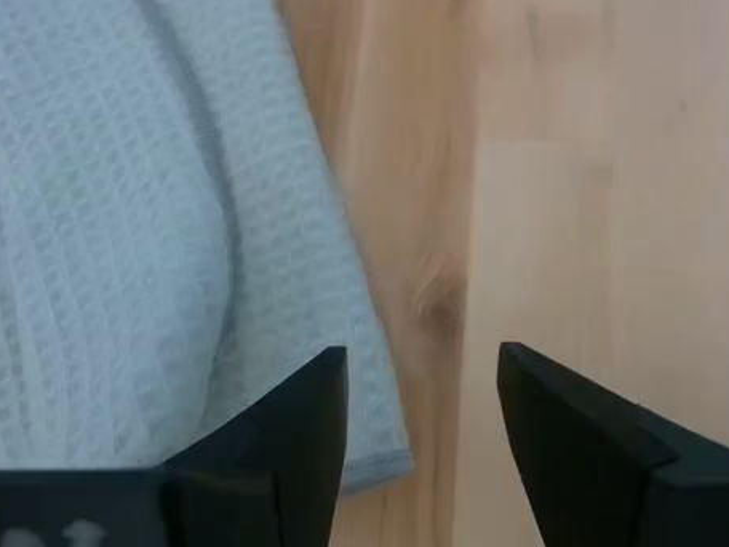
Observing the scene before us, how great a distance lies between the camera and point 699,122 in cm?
17.2

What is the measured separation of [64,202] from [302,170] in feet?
0.278

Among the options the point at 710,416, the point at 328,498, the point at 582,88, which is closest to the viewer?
the point at 328,498

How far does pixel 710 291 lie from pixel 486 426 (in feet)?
0.266

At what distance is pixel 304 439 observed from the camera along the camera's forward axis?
0.068m

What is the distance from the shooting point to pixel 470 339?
16.2 centimetres

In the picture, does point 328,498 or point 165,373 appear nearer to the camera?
point 328,498

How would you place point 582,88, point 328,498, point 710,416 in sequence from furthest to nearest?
point 582,88, point 710,416, point 328,498

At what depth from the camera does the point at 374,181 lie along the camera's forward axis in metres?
0.179

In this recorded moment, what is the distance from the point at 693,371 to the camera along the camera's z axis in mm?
152

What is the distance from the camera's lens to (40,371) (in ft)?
0.544

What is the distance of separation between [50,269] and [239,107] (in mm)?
85

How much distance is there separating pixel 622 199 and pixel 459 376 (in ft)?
0.260

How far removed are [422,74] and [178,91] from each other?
0.291ft

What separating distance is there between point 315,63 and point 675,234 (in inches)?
5.46

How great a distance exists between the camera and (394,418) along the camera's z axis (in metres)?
0.152

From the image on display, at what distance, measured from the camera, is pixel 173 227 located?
0.172 metres

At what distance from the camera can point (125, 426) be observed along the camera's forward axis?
0.507 feet

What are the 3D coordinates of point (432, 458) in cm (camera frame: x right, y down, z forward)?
(2.0, 5.5, 15.4)

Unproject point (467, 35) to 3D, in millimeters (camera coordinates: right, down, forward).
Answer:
(38, -88, 190)

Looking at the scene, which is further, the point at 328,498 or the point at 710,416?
the point at 710,416

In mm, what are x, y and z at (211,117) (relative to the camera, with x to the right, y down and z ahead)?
(-55, -56, 187)

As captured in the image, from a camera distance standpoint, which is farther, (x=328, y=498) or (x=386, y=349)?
(x=386, y=349)
